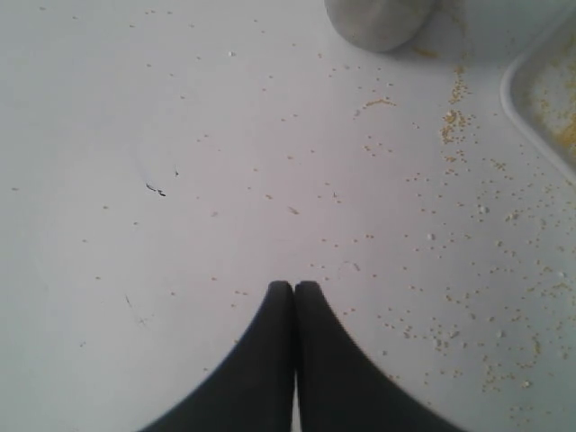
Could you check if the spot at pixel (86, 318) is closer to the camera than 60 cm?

yep

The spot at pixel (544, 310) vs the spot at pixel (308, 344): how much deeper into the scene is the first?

about 20.6 cm

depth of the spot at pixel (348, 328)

about 28.0 cm

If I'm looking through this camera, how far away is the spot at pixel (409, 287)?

about 28.7 cm

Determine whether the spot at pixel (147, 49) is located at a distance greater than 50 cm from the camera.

nope

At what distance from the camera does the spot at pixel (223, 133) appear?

about 29.5 cm

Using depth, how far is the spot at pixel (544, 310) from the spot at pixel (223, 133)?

about 23.9 cm

